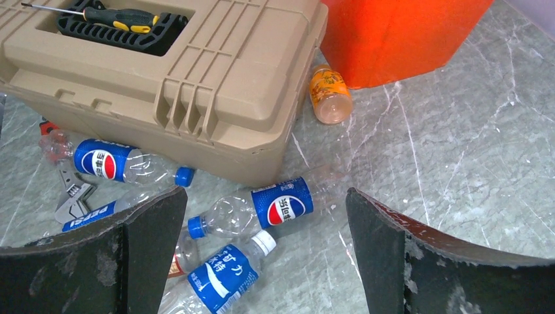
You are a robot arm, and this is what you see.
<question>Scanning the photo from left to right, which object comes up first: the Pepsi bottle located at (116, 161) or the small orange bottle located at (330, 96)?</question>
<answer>the Pepsi bottle</answer>
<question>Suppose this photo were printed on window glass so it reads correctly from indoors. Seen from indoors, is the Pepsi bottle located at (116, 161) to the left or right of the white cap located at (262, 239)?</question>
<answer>left</answer>
